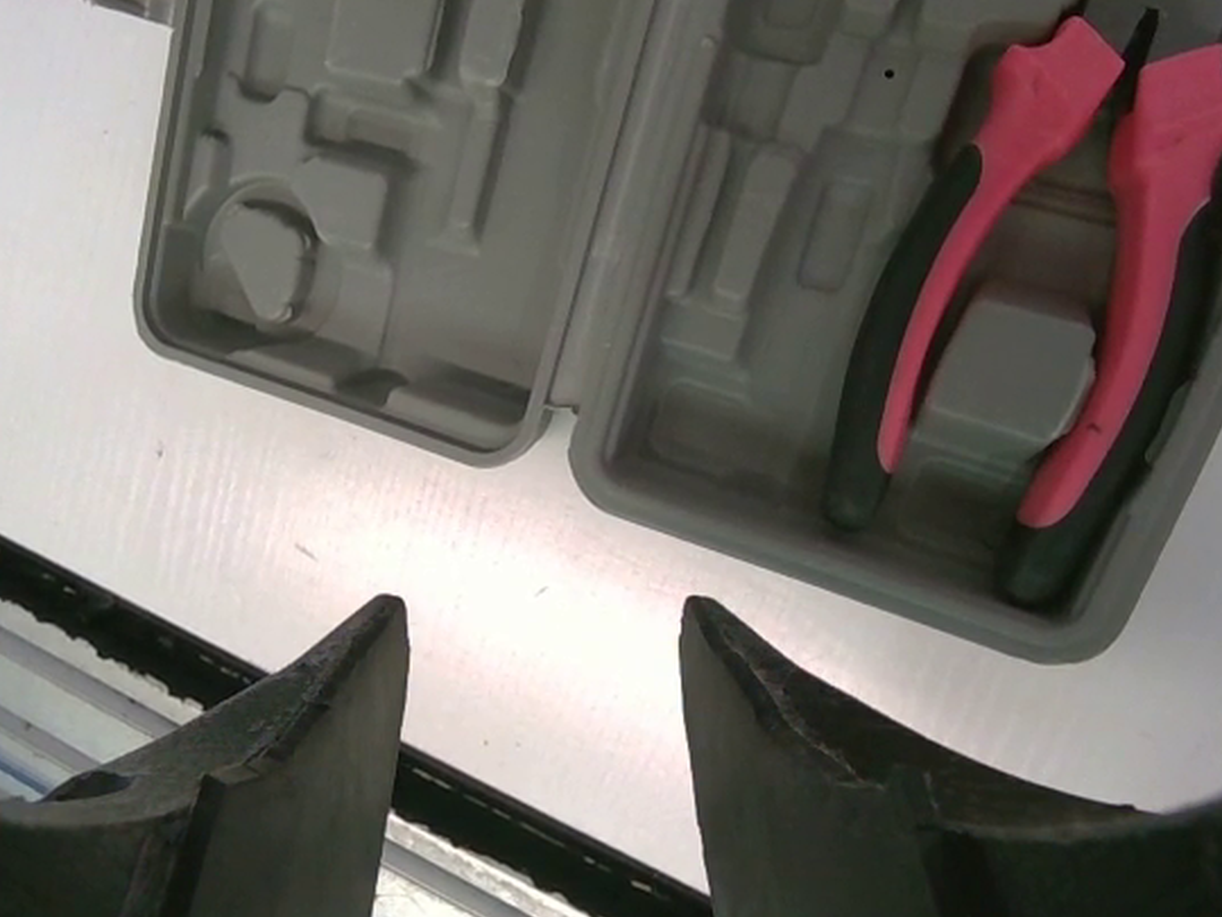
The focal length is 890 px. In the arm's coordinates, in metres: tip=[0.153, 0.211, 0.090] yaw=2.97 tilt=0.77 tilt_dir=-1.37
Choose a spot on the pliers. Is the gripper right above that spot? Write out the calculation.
Pliers: at (1182, 112)
Spot straight below the gripper: (648, 523)
Gap right in the image ≈ 0.102 m
Gap up in the image ≈ 0.087 m
Image right, in the arm's axes = (cos(yaw), sin(yaw)) = (cos(2.97), sin(2.97)) = (-0.985, 0.171)
Image up, in the arm's axes = (-sin(yaw), cos(yaw)) = (-0.171, -0.985)
Move = gap right × image right + gap up × image up = 0.102 × (-0.985, 0.171) + 0.087 × (-0.171, -0.985) = (-0.115, -0.068) m
New position = tip + move = (0.153, 0.211) + (-0.115, -0.068) = (0.038, 0.143) m
Length of the move = √((-0.115)² + (-0.068)²) = 0.134 m
Lined up (within 0.02 m)? 0.134 ≥ 0.02, so no
